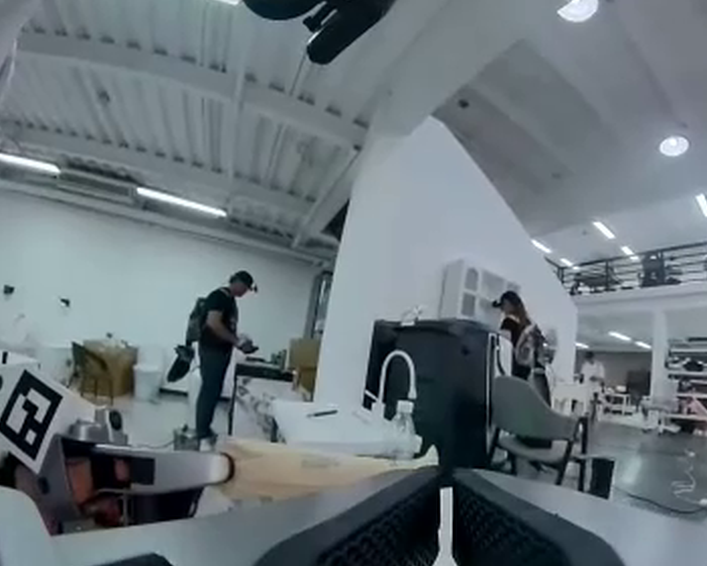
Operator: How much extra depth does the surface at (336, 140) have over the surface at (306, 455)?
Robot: 84.4 inches
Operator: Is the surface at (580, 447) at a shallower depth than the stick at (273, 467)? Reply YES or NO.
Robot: NO
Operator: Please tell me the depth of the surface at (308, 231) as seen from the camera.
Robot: 166.1 inches
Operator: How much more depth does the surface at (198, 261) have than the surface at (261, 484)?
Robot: 175.1 inches
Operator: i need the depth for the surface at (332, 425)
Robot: 46.0 inches
